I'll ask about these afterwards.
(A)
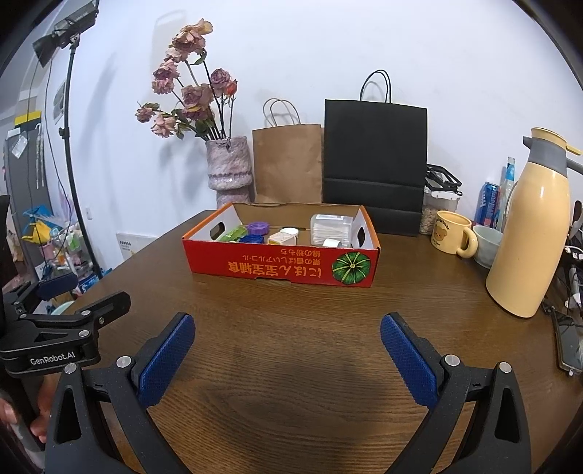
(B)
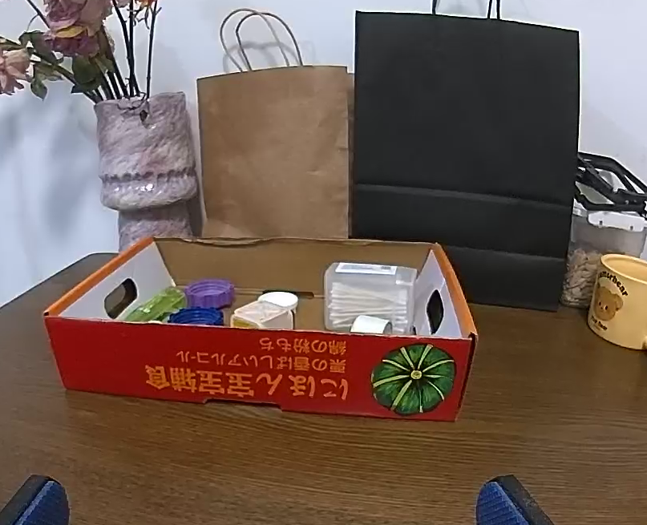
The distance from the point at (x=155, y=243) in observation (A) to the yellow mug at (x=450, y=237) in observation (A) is 28.6 inches.
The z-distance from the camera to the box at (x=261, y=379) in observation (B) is 13.3 inches.
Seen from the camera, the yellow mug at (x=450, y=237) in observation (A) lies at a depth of 15.9 inches.
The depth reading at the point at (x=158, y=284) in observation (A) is 14.1 inches.
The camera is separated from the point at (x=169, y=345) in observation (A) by 3.0 inches.
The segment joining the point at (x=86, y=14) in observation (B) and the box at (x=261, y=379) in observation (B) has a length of 17.1 inches.
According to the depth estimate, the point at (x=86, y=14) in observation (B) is 17.7 inches from the camera.
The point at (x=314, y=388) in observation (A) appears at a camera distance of 7.6 inches.
